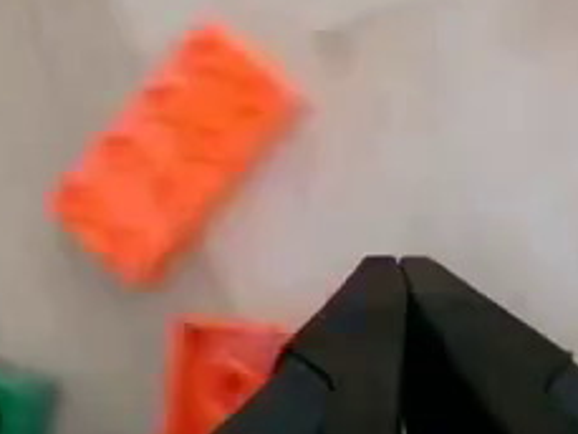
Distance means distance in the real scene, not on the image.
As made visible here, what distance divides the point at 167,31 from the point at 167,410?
0.338 feet

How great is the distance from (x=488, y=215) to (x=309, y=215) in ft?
0.152

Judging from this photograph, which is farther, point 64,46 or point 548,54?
point 64,46

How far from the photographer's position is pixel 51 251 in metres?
0.229

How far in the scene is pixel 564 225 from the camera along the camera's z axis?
0.671 feet

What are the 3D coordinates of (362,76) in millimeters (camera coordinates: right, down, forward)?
(20, -38, 218)

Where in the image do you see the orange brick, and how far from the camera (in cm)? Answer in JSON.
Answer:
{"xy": [175, 152], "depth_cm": 20.6}

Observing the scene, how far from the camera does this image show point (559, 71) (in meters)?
0.209

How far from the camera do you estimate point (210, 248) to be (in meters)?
0.221

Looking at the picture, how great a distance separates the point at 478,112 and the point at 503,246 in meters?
0.035

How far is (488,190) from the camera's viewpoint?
20.9 centimetres

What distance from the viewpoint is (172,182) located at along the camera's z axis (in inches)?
8.06

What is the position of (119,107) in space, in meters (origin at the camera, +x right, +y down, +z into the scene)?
(-0.047, -0.031, 0.230)

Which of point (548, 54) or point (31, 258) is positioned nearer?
point (548, 54)

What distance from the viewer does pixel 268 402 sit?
68 mm

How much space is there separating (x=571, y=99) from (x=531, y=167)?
2.1cm

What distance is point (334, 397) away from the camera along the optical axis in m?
0.068
